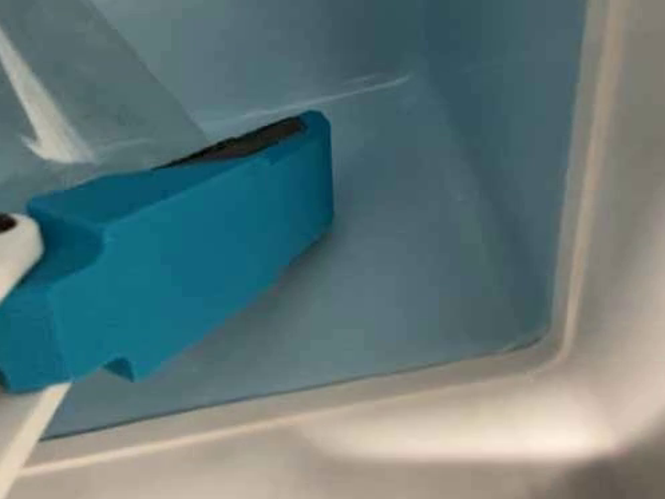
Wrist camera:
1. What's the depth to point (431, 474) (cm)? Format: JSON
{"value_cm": 11.7}
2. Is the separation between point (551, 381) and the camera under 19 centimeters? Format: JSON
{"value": true}
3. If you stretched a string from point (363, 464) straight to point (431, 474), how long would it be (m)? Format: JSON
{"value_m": 0.014}
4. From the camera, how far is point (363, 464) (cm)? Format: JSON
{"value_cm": 12.0}
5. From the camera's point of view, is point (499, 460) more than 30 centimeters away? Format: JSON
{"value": false}
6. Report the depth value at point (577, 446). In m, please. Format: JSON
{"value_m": 0.115}
